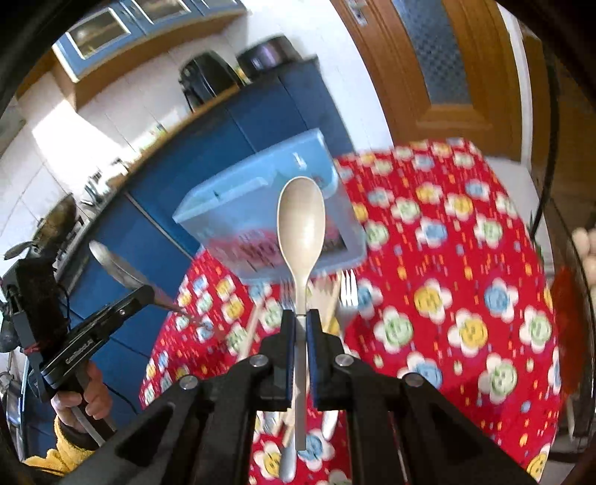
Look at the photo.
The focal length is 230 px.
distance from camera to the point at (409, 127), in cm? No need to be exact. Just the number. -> 108
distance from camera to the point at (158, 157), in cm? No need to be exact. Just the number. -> 55
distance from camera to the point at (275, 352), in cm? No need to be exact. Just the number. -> 9
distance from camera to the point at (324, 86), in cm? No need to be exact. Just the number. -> 110
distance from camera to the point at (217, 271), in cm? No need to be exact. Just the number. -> 39
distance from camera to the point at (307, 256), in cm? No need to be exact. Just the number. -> 13
